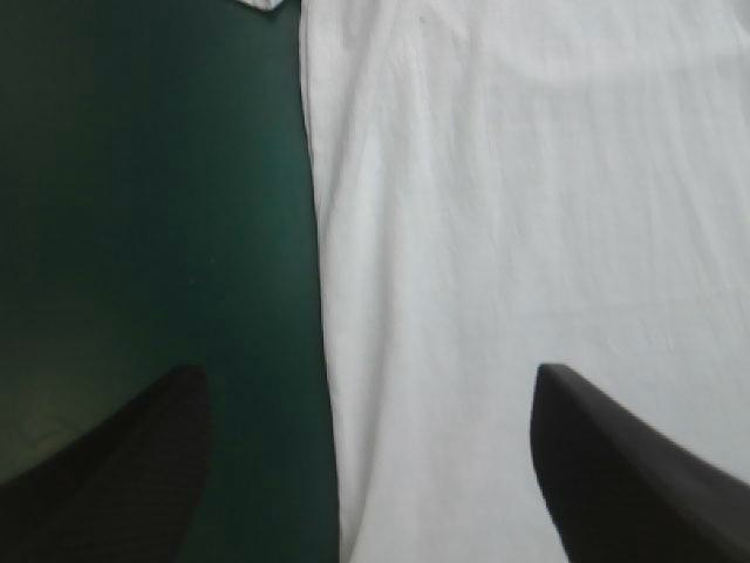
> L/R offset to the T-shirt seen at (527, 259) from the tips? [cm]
8.0 cm to the right to line up with the T-shirt seen at (527, 259).
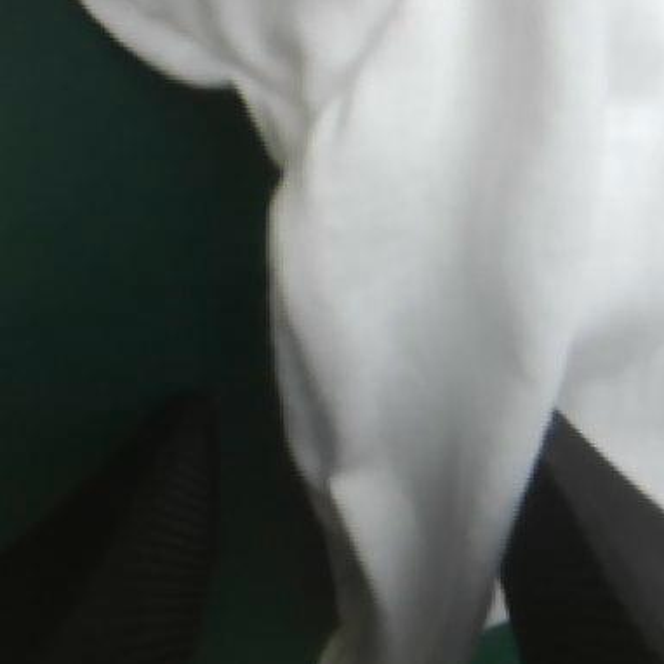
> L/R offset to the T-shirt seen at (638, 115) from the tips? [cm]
3.4 cm to the right to line up with the T-shirt seen at (638, 115).
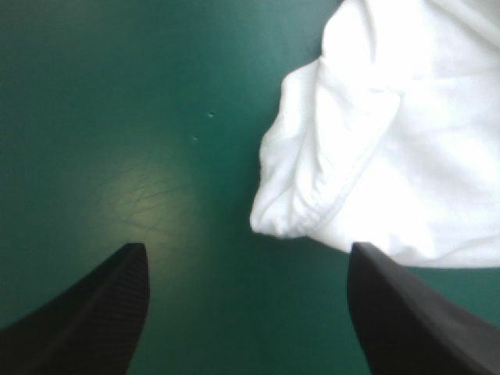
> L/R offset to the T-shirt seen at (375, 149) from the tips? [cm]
5.5 cm to the right to line up with the T-shirt seen at (375, 149).
